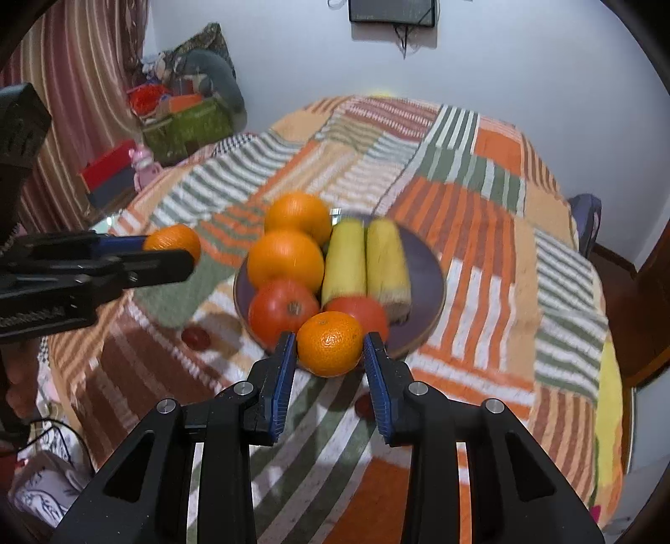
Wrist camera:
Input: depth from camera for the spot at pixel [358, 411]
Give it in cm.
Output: 16.1 centimeters
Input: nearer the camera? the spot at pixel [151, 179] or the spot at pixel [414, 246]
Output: The spot at pixel [414, 246]
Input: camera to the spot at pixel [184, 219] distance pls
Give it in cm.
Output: 34.4 centimeters
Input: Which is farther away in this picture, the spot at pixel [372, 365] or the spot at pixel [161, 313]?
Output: The spot at pixel [161, 313]
